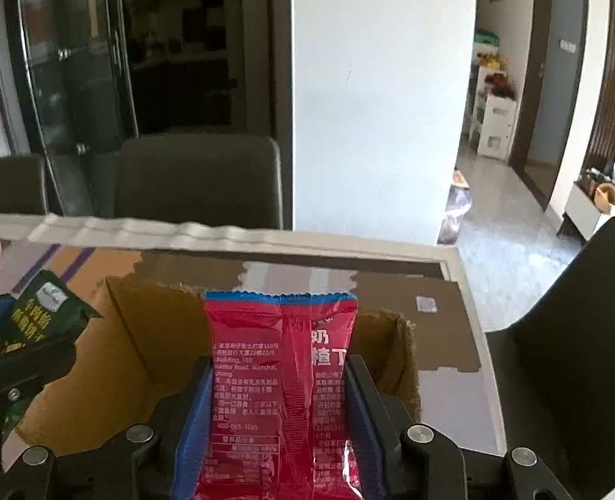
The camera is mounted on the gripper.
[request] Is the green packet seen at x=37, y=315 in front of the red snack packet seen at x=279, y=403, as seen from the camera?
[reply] No
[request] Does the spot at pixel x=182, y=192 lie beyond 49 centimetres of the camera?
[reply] Yes
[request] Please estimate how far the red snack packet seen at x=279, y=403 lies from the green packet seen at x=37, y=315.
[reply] About 11.8 centimetres
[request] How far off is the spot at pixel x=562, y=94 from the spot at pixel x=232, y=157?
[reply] About 302.9 centimetres
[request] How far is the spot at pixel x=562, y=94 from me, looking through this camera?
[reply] About 227.8 centimetres
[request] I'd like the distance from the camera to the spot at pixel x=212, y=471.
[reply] About 9.0 centimetres
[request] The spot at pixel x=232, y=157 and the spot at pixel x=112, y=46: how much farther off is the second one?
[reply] About 51.8 centimetres
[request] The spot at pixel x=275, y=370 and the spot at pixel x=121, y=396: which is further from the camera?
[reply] The spot at pixel x=121, y=396
